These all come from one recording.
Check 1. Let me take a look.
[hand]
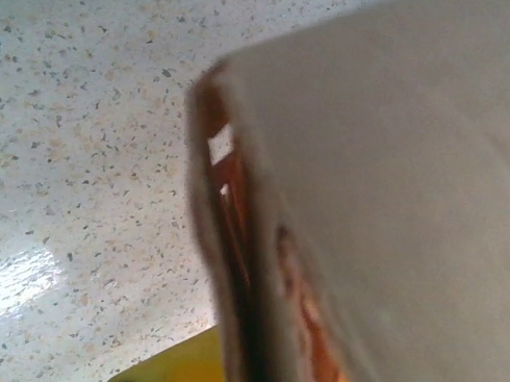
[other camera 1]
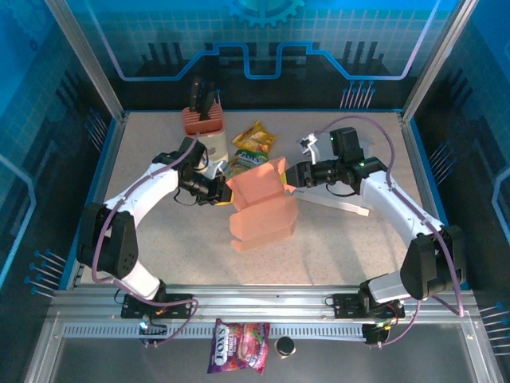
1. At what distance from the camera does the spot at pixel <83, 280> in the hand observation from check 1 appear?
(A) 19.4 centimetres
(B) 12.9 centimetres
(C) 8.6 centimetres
A
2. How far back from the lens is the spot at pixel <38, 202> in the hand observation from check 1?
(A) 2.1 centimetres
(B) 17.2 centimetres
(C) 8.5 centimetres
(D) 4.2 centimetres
B
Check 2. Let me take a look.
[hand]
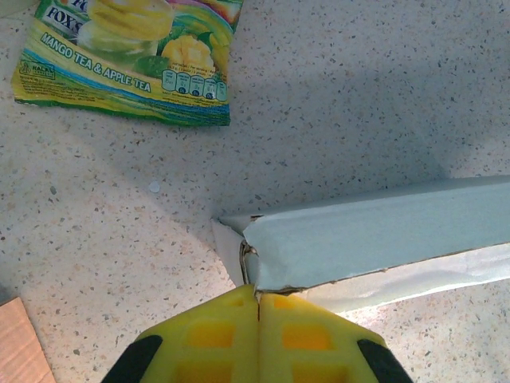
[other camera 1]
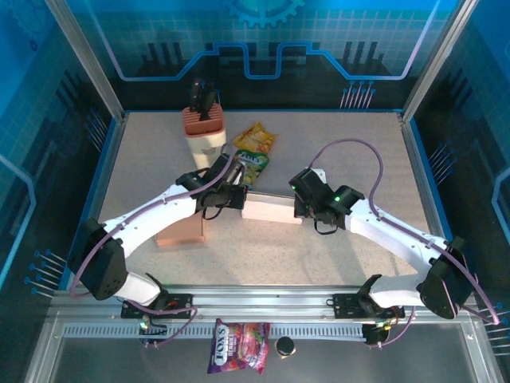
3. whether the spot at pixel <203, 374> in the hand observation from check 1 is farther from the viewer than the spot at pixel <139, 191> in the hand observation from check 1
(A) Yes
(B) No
B
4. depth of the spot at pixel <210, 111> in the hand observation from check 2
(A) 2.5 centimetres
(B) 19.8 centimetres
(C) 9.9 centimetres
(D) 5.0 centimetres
B
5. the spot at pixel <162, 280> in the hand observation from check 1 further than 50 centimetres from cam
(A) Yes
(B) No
B
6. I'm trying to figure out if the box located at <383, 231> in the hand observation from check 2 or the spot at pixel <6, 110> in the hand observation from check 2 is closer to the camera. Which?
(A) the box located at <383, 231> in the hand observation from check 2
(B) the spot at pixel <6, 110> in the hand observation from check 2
A
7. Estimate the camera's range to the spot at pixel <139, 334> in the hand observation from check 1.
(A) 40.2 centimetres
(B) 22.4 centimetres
B
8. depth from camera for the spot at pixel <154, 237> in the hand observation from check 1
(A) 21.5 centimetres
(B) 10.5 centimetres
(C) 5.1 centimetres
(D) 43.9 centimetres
A
